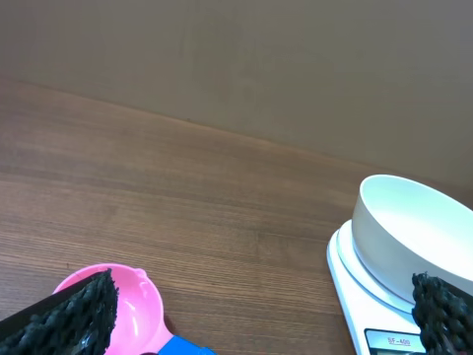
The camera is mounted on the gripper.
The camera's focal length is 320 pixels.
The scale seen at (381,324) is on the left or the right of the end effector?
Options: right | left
right
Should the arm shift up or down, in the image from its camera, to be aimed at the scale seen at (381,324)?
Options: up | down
down
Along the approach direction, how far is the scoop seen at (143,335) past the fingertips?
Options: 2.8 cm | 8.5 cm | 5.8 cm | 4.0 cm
8.5 cm
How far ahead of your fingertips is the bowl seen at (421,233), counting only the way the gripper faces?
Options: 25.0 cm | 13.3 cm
25.0 cm
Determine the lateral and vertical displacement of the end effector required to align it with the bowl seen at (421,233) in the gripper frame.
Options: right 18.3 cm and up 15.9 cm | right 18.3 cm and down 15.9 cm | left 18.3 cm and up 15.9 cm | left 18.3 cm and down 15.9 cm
right 18.3 cm and down 15.9 cm
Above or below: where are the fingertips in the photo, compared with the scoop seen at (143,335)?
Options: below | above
above
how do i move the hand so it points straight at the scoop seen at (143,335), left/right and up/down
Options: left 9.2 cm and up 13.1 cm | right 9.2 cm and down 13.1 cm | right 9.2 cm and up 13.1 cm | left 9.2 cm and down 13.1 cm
left 9.2 cm and down 13.1 cm
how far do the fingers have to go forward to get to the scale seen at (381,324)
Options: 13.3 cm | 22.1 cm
13.3 cm
